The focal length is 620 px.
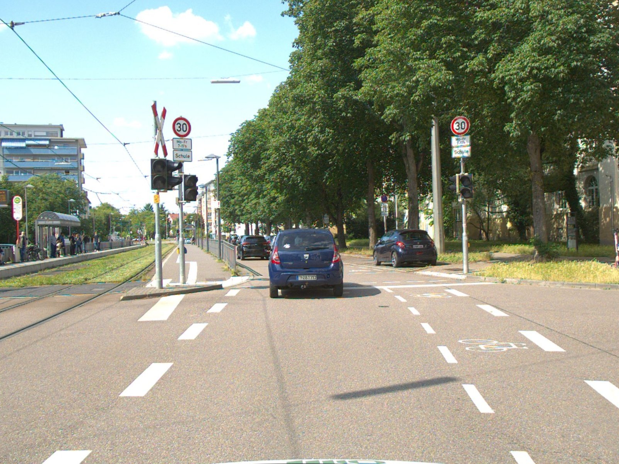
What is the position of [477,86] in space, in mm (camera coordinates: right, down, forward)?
(5682, -4708, 21190)

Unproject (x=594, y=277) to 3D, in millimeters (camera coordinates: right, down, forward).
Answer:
(6872, 1035, 15179)

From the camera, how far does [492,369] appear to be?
700 centimetres

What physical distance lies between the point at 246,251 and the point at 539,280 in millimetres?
22425

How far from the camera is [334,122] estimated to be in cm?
3115

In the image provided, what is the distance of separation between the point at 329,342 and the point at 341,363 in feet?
3.99

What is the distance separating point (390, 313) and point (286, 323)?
6.87ft

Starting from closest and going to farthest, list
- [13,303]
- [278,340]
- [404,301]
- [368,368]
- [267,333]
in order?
[368,368]
[278,340]
[267,333]
[404,301]
[13,303]

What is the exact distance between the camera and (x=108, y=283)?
2063 centimetres

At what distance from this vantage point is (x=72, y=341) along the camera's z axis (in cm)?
896

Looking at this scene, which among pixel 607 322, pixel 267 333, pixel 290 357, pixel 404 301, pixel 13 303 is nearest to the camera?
pixel 290 357

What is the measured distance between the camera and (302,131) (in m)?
33.3

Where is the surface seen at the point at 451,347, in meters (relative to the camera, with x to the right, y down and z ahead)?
(1.87, 1.45, 8.24)

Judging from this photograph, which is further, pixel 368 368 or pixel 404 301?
pixel 404 301

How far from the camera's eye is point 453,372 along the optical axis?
6.91 meters

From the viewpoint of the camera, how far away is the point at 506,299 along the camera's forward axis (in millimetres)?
13148

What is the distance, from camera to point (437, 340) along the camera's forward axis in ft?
29.1

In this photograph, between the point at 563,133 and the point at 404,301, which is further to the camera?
the point at 563,133

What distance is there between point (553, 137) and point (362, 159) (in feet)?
57.6

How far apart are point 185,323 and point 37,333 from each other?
2320 mm

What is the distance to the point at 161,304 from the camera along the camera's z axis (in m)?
13.4

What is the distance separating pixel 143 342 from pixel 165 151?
8.01 metres

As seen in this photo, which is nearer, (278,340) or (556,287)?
(278,340)
